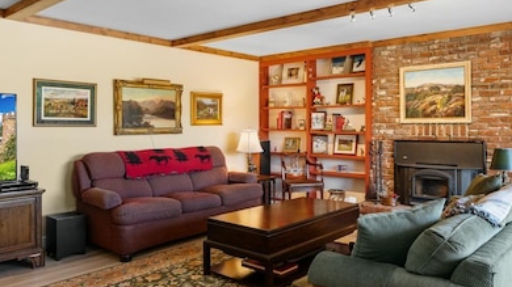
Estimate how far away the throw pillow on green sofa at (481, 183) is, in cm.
322.9
